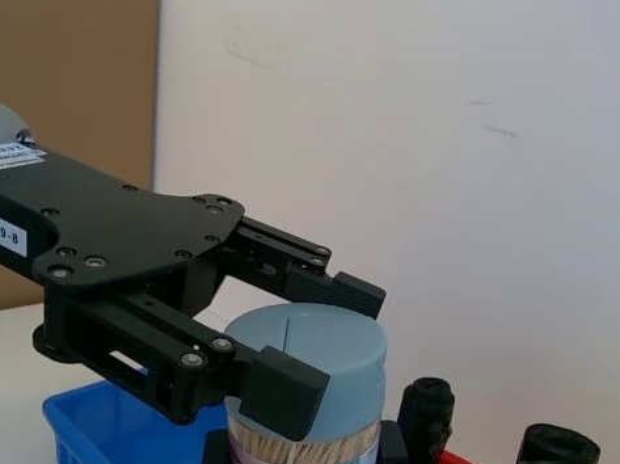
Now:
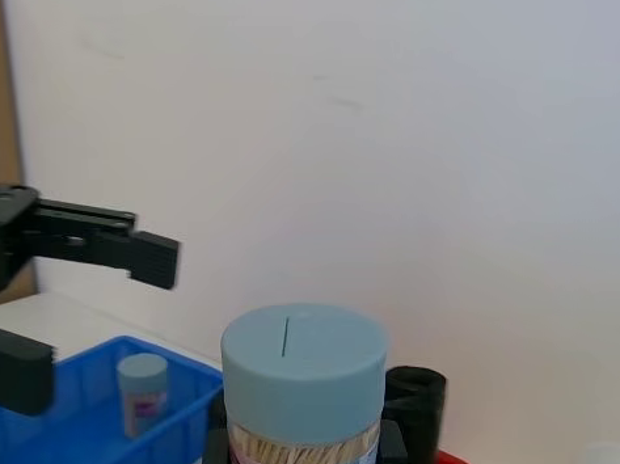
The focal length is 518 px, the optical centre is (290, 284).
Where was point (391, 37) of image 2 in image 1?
[567, 63]
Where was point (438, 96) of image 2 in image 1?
[615, 131]
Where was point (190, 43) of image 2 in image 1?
[339, 56]
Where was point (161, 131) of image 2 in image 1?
[297, 141]
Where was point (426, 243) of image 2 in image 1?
[576, 289]
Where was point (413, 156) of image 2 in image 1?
[575, 194]
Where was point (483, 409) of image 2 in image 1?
out of view
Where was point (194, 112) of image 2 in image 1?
[334, 124]
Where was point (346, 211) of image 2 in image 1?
[486, 243]
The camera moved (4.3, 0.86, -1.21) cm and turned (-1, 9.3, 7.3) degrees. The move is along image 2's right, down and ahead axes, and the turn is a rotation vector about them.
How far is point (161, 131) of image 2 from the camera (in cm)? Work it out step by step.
In image 1: (297, 141)
Lens distortion: small
Corrected for the turn = (297, 141) rotated by (1, -9.3, -7.3) degrees = (193, 135)
Parallax in x = 193 - 161 = 32 px
Pixels from centre = 193 - 290 = -97 px
Depth = (focal length × move right - pixels from centre × move ahead) / parallax = (518 × 4.3 - (-97) × (-1.21)) / 32 = (2227.4 - 117.37) / 32 = 2110.03 / 32 = 65.9 cm
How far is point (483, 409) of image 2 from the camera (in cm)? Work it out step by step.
In image 1: out of view, so can't triangulate
Depth by eye ≈ 51.4 cm
